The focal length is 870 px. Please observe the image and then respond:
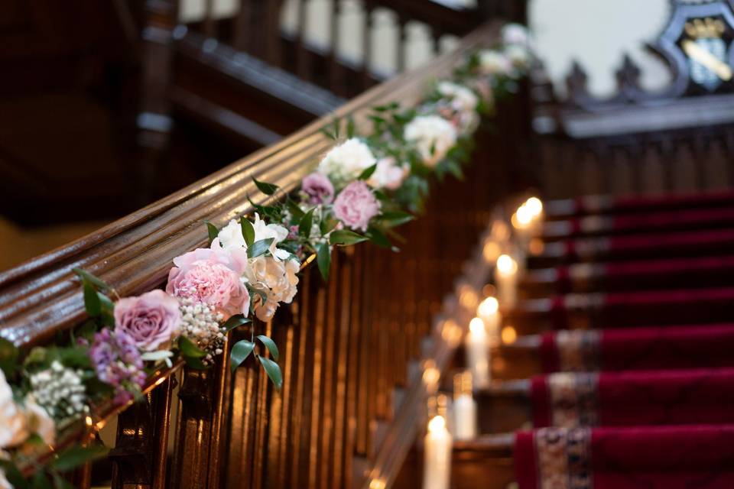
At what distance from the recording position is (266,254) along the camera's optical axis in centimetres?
121

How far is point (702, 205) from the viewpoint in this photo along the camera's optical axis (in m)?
3.71

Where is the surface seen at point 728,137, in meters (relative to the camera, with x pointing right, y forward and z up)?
(1.77, 4.29, 0.52)

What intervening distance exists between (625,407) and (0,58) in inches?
121

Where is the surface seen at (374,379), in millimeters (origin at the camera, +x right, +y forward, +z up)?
(17, 2006, -309)

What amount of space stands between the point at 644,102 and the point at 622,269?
62.2 inches

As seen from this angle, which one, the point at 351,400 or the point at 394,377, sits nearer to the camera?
the point at 351,400

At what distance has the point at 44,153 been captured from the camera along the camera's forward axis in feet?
16.7

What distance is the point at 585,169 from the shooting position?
467 centimetres

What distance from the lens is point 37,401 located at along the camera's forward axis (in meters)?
0.87

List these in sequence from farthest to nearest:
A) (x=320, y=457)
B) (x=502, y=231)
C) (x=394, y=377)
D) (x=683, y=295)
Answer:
(x=502, y=231), (x=683, y=295), (x=394, y=377), (x=320, y=457)

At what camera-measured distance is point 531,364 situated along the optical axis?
259cm

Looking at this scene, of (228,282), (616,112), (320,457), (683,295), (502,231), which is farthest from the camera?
(616,112)

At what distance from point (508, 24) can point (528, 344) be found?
5.35 feet

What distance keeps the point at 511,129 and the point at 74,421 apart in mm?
3137

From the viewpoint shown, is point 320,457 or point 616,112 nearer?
point 320,457

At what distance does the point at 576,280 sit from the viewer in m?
3.15

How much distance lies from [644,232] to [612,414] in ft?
5.11

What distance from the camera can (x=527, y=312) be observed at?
290cm

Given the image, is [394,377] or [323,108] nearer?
[394,377]

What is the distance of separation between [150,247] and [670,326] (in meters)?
2.06

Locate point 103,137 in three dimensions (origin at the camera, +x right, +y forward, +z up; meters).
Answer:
(-1.46, 4.85, 0.59)

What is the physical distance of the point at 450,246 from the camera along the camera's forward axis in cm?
282
